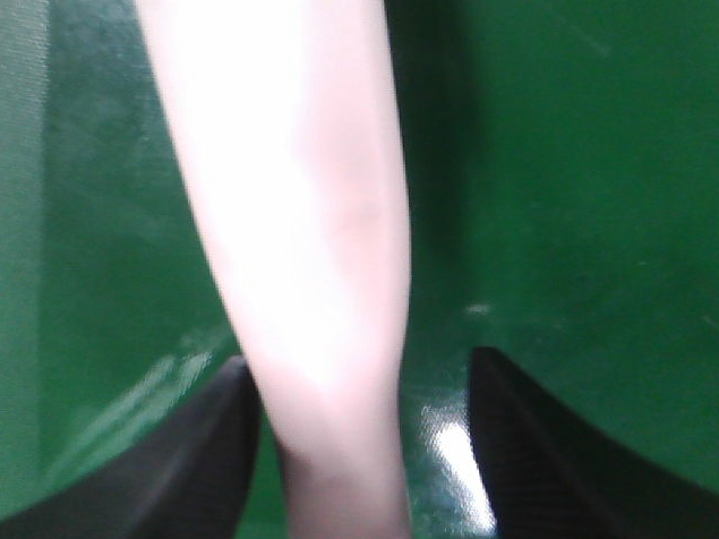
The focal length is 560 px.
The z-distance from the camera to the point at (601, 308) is 159 millimetres.
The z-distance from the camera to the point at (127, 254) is 165 millimetres.
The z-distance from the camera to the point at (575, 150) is 147 millimetres.
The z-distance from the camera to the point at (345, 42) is 89 millimetres.
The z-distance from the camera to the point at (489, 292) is 160 millimetres.
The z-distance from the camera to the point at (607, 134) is 146 millimetres.
